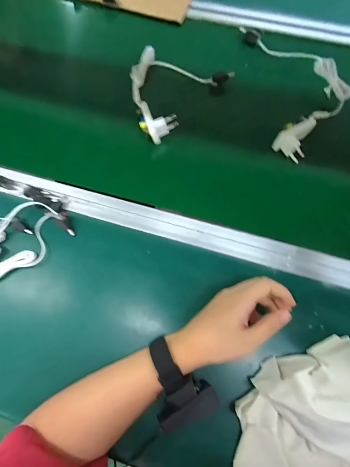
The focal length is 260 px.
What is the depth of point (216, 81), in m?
0.429
